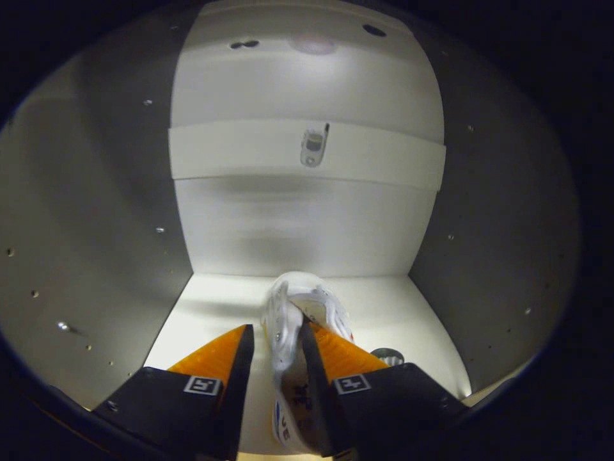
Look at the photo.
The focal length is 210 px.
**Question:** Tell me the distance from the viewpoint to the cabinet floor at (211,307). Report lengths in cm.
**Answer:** 21 centimeters from the camera.

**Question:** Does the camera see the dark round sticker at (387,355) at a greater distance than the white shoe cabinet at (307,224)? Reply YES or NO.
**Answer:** NO.

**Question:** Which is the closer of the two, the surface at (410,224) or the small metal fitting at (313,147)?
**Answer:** The small metal fitting at (313,147), I think.

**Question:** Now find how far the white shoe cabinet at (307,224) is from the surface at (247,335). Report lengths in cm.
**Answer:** Estimated: 16 centimeters.

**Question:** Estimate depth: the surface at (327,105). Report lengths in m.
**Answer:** The depth is 0.18 meters.

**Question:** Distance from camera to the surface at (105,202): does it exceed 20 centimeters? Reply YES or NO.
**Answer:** NO.

